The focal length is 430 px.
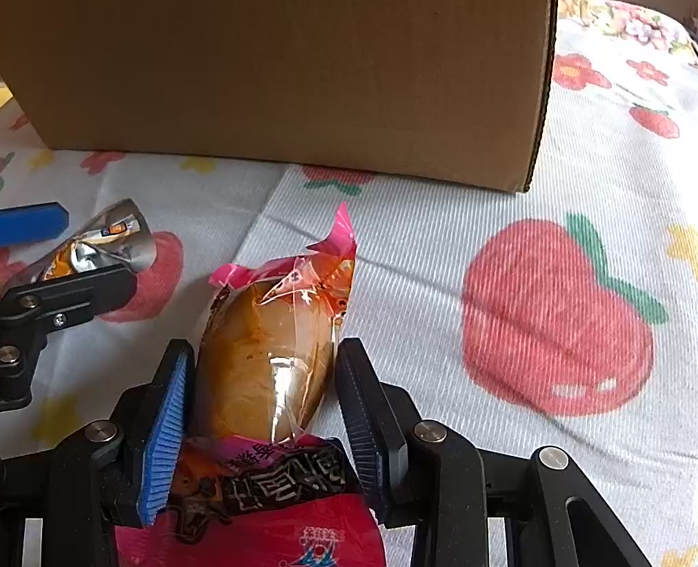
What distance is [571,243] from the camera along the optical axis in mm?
148

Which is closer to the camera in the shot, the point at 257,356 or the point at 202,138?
the point at 257,356

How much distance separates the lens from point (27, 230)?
0.165 meters

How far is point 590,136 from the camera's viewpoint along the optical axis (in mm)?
182

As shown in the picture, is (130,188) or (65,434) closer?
(65,434)

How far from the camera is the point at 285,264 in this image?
4.86 inches

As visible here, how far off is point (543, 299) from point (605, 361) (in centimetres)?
3.2

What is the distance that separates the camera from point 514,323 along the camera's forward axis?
13.4 centimetres

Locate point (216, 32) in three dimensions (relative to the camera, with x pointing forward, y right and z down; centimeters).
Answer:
(13.1, -4.6, -9.3)

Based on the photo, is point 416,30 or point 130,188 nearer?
point 416,30

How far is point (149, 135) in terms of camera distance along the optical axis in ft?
0.637

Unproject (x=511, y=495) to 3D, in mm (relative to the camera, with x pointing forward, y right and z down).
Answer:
(73, 34, 42)

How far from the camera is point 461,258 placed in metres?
0.150

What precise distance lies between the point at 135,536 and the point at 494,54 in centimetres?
16.8

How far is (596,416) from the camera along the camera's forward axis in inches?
4.44

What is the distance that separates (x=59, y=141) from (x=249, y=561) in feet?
0.890

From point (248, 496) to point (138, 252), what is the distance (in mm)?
109

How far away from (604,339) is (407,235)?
3.27 inches

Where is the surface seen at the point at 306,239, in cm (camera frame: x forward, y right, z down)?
(16.3, -1.6, -1.7)

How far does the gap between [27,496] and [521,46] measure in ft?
0.552

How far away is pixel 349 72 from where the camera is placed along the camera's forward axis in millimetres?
136

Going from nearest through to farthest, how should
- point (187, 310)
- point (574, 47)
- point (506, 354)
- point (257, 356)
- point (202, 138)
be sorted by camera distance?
point (257, 356) → point (506, 354) → point (187, 310) → point (202, 138) → point (574, 47)

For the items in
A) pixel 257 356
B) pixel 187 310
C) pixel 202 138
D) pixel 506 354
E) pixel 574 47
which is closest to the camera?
pixel 257 356
